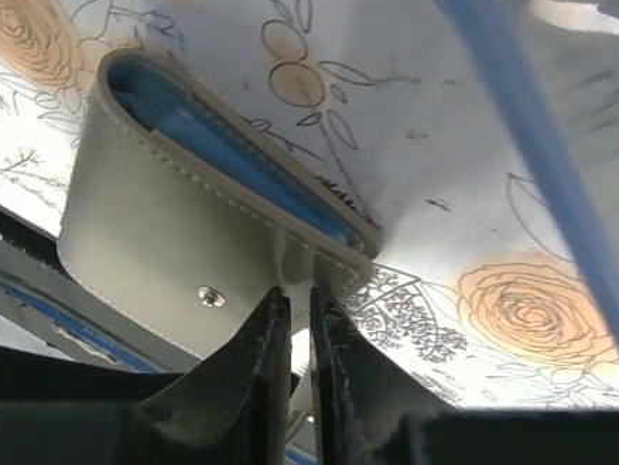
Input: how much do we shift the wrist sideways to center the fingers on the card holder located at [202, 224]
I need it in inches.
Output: left by 0.9
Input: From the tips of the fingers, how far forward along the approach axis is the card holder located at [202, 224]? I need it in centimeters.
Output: 1.2
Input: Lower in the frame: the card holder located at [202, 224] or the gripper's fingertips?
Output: the gripper's fingertips
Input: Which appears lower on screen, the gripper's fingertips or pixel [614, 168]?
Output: the gripper's fingertips
